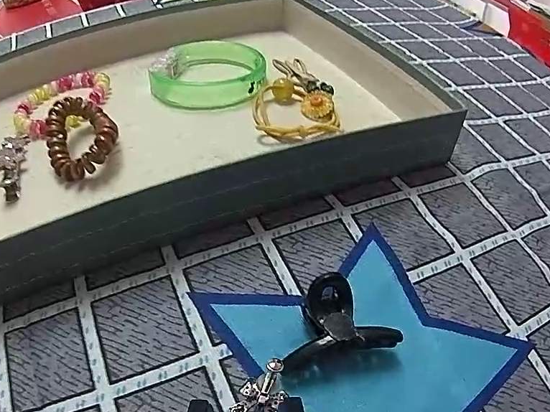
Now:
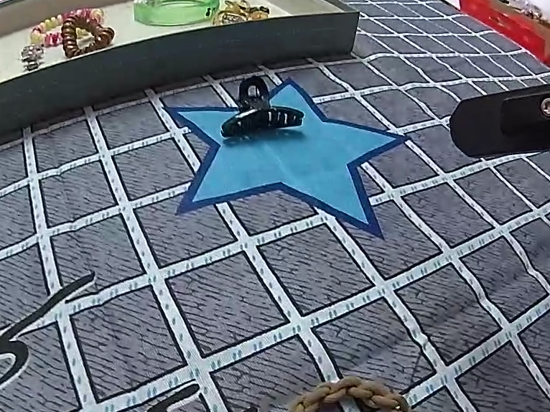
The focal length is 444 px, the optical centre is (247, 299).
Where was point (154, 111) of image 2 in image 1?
[176, 301]
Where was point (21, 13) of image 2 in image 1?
[7, 77]
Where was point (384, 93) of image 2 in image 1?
[499, 251]
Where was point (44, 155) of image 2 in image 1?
[20, 378]
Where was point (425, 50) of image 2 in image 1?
[532, 148]
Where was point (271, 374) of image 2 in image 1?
out of view
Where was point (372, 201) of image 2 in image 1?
out of view
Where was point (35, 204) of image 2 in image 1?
out of view
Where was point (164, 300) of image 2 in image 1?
out of view
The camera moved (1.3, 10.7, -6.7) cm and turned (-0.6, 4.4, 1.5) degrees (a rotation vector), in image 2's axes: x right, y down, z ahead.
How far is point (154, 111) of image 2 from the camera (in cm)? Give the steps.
Same point in image 1: (176, 301)
Lens distortion: too large to triangulate
Estimated depth ≈ 23.3 cm
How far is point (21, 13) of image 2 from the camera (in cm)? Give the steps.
Same point in image 1: (7, 77)
Lens distortion: too large to triangulate
Estimated depth ≈ 31.3 cm
